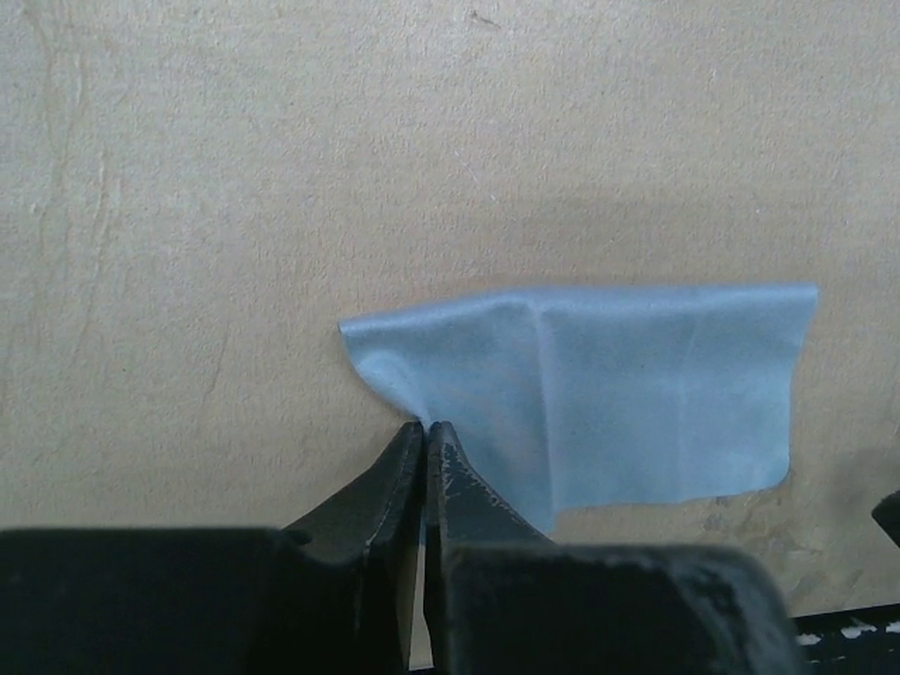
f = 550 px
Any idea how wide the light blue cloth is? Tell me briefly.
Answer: The breadth of the light blue cloth is about 6.6 centimetres.
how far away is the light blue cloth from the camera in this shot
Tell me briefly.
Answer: In this image, the depth of the light blue cloth is roughly 15.9 centimetres.
